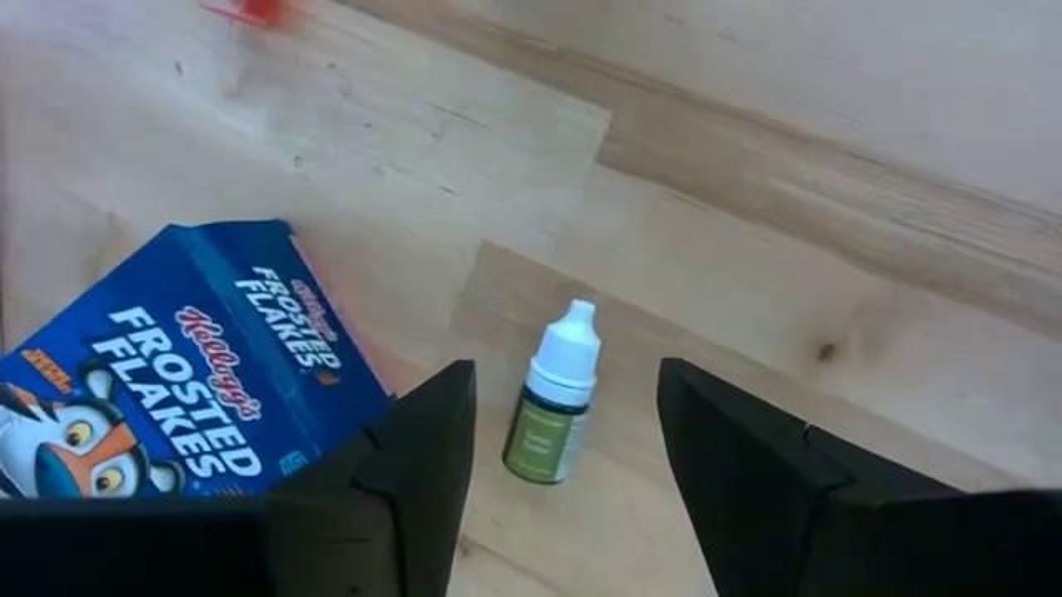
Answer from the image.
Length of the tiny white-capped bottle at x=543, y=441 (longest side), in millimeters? 48 millimeters
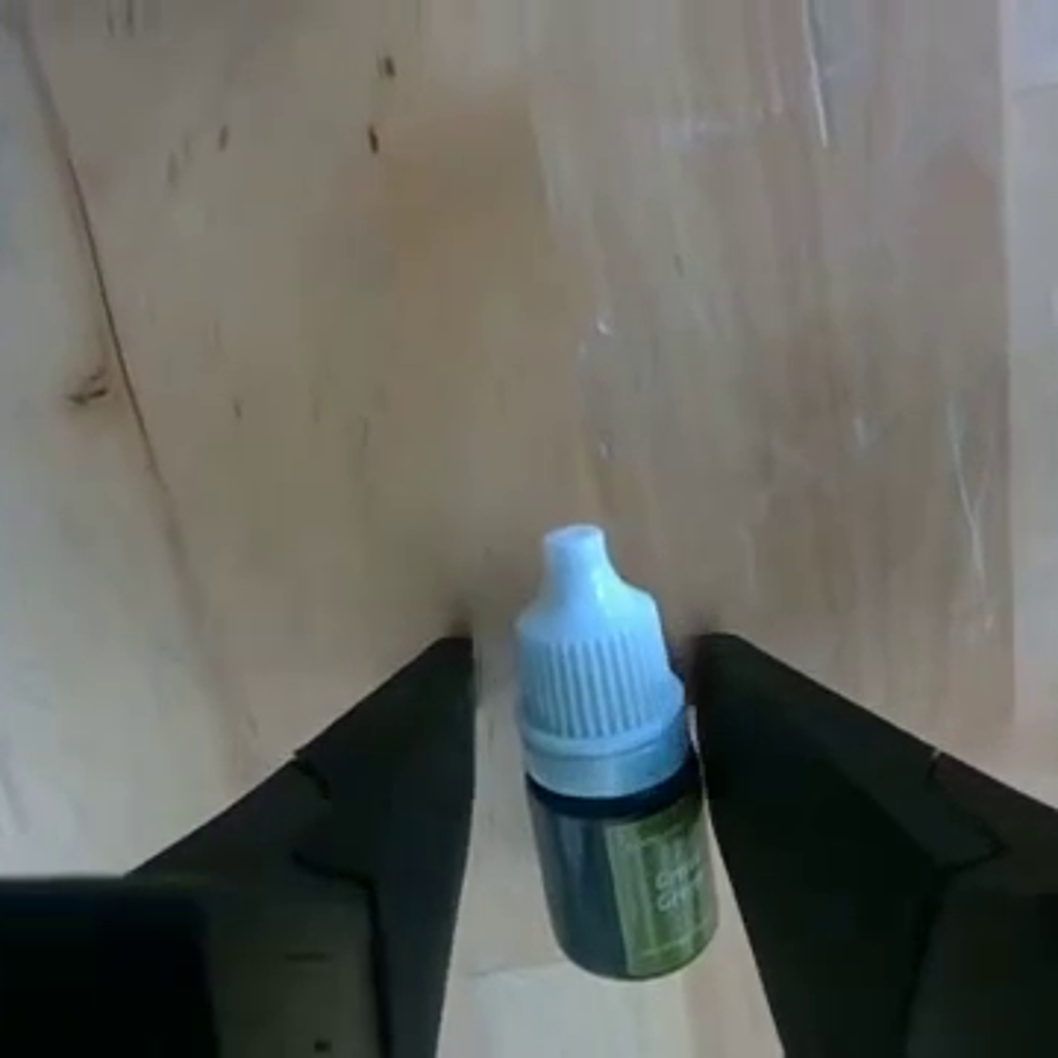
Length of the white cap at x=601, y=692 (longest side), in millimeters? 26 millimeters
